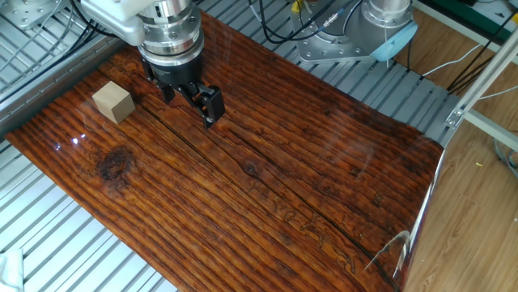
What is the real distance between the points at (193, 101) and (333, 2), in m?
0.524
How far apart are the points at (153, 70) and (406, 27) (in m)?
0.593
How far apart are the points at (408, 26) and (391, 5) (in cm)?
8.5
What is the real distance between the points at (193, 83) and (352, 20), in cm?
52.3
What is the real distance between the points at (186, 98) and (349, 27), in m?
0.523
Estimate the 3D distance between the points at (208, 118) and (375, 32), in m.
0.479
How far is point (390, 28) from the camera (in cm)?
83.0
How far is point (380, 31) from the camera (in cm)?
84.3
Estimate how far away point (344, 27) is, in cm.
92.7
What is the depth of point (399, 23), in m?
0.821
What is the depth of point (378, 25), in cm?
83.2
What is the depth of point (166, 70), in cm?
50.5
